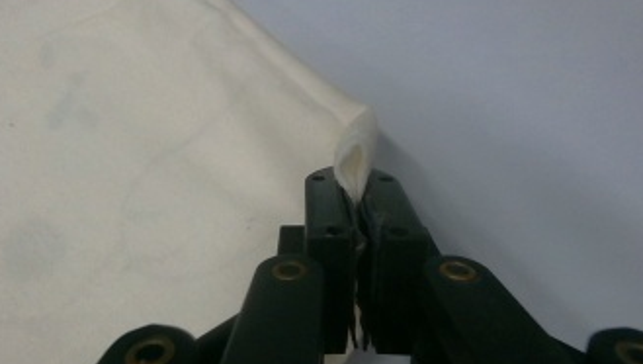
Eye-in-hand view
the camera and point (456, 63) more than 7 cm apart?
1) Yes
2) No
1)

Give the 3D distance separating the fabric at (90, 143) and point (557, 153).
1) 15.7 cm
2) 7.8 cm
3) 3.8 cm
1)

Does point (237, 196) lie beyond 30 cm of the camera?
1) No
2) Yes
1)

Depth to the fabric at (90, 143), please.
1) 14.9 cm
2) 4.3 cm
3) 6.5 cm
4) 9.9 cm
1)

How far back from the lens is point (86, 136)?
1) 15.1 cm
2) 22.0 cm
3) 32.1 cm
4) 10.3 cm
1)

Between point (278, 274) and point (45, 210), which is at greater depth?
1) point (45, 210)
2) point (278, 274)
1)

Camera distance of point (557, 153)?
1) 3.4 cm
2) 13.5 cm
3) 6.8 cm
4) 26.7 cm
2)

